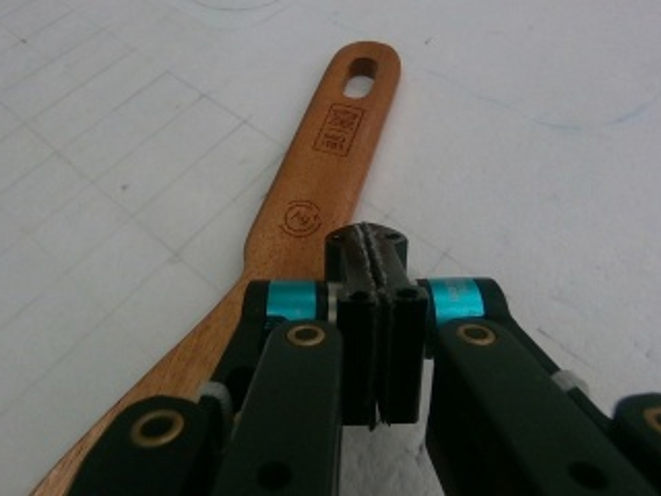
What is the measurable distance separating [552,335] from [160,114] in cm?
13.7

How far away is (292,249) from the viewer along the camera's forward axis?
111 mm

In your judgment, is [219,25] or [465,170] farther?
[219,25]

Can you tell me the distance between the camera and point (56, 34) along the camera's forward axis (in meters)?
0.170

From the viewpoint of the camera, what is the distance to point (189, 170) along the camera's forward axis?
0.139m

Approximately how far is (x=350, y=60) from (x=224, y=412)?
126mm

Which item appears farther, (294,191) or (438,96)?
(438,96)

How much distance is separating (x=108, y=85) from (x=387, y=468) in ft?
0.498

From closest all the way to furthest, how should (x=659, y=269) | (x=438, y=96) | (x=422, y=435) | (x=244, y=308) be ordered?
1. (x=244, y=308)
2. (x=422, y=435)
3. (x=659, y=269)
4. (x=438, y=96)

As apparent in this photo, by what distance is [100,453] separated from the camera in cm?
4.9

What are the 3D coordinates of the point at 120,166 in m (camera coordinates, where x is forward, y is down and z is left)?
(0.140, -0.026, 0.066)

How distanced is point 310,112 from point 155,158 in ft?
0.168

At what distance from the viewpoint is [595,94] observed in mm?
154

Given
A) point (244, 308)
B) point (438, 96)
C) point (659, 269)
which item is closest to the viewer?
point (244, 308)

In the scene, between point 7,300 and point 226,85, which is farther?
point 226,85

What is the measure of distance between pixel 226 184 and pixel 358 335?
0.080 meters

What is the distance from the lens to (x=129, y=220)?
5.14 inches

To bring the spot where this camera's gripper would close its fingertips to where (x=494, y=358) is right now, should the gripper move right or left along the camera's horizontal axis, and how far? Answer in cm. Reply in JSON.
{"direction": "right", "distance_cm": 1.8}

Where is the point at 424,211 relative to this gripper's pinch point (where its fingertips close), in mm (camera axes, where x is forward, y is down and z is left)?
(20, -17, -22)

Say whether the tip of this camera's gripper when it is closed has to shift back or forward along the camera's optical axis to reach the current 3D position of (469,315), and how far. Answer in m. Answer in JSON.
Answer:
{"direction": "back", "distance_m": 0.035}

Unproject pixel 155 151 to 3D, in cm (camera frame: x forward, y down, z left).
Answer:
(14.2, -3.1, 5.6)

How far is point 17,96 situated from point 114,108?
0.038 metres

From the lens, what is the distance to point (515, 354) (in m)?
0.064

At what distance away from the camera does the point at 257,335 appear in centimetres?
7.4

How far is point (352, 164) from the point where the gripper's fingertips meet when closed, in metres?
0.034

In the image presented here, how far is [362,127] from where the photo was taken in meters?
0.136

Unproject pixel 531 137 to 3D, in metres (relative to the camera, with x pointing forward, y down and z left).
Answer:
(0.145, -0.035, -0.064)
